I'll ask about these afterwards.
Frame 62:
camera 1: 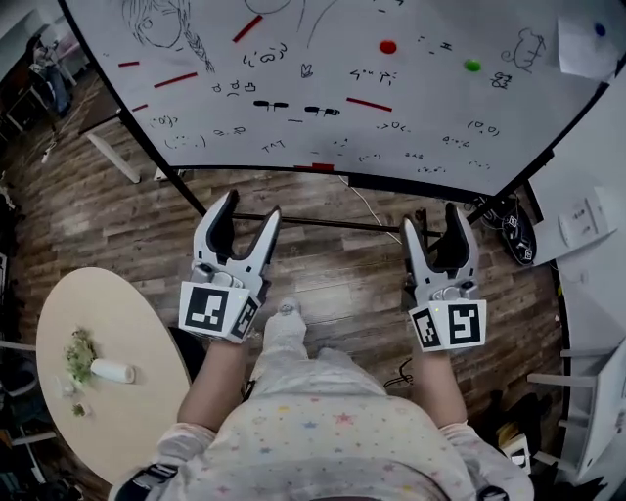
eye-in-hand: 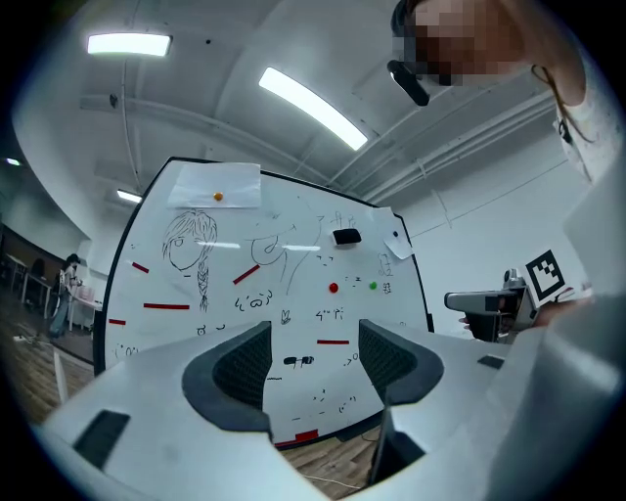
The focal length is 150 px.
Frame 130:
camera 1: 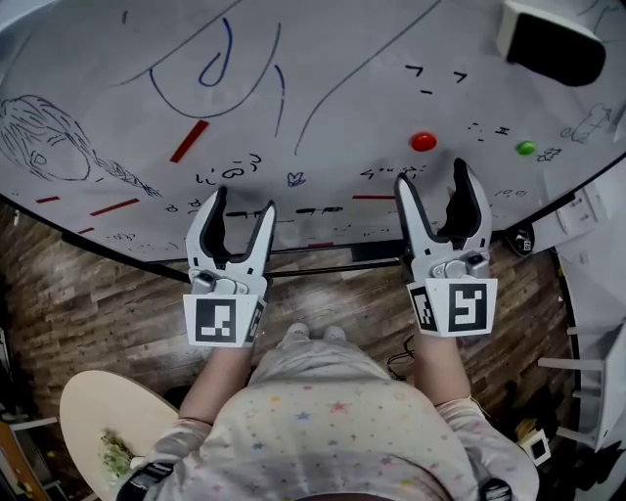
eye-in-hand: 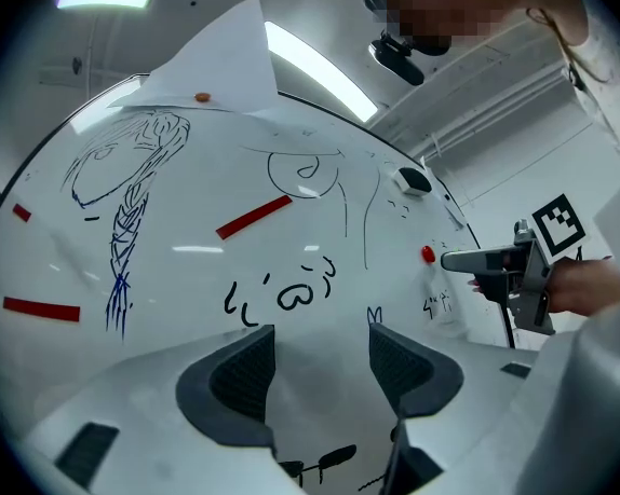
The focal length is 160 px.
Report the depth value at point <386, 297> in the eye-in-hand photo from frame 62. about 20.7 in
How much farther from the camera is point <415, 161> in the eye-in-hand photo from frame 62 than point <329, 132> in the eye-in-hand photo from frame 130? 51.9 in
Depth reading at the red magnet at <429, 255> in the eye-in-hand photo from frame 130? about 8.7 in
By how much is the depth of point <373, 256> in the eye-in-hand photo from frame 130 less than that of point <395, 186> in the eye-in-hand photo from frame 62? 70.7 in
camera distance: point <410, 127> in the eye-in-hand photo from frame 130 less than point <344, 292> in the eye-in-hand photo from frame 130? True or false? false
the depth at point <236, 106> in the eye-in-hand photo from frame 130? about 8.5 in
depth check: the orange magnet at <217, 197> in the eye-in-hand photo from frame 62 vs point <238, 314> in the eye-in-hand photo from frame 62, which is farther the orange magnet at <217, 197> in the eye-in-hand photo from frame 62
